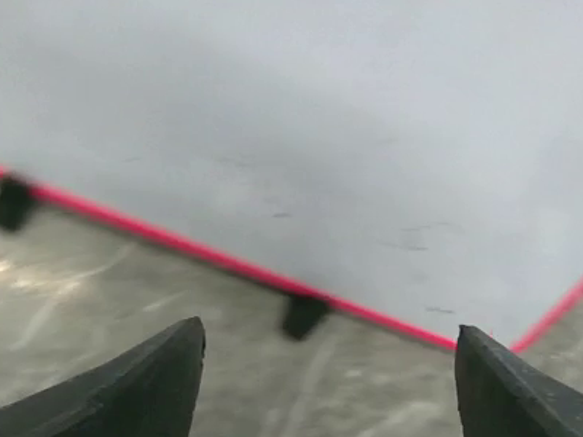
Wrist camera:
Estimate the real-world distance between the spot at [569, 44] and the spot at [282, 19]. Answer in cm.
~12.3cm
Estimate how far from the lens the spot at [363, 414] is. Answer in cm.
~33.3cm
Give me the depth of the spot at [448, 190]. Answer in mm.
~279mm
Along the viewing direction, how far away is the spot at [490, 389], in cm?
~11.3cm
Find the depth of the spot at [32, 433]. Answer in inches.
~3.1in
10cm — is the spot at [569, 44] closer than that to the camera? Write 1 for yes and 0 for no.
0
